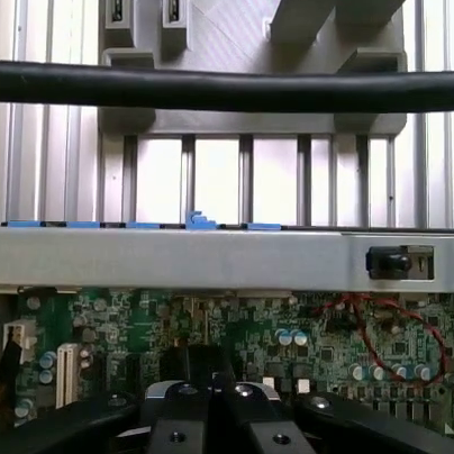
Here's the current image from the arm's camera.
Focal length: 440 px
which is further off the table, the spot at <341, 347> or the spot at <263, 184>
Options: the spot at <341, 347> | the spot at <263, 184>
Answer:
the spot at <341, 347>
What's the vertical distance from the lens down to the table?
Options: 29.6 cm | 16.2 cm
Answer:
29.6 cm
